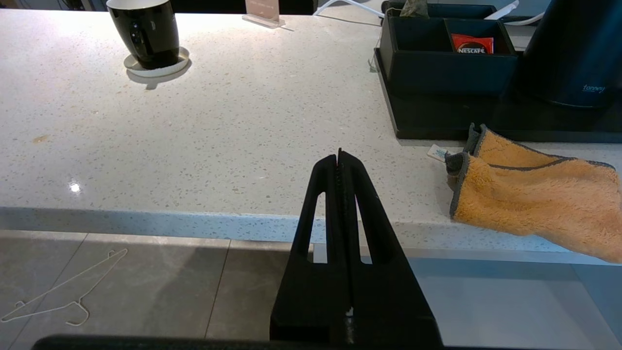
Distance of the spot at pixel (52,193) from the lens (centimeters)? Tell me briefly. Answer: I'd estimate 31.1 cm.
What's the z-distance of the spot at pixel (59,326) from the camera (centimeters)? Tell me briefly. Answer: Its depth is about 103.5 cm.
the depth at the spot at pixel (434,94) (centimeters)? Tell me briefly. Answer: About 44.5 cm.
